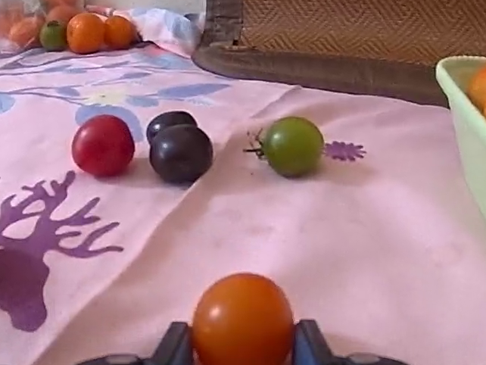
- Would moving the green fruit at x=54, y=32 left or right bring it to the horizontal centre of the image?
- right
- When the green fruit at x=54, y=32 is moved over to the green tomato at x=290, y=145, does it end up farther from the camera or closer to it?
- closer
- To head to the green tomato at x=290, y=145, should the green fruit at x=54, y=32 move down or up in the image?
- down
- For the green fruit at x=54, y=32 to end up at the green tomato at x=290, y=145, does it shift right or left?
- right
